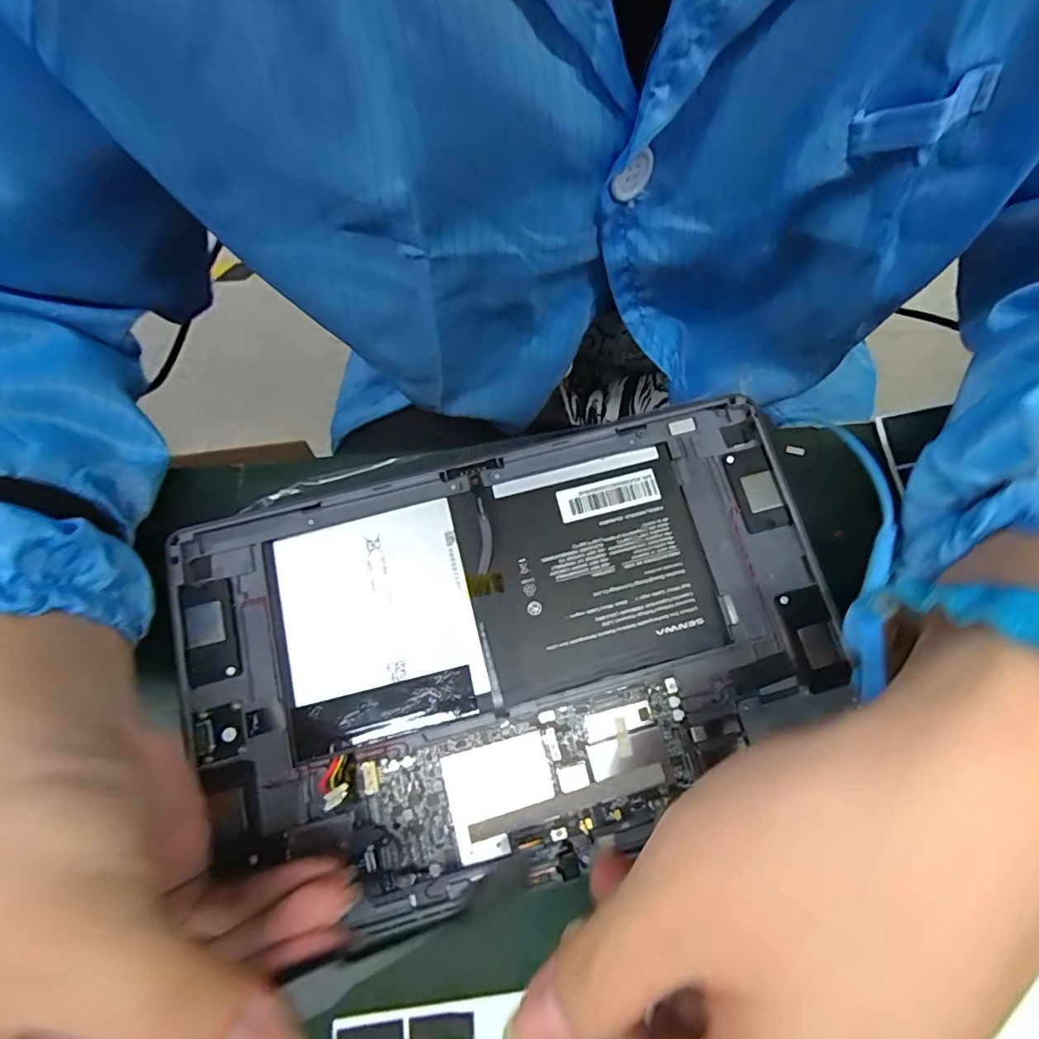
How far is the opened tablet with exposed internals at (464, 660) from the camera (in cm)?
20.9
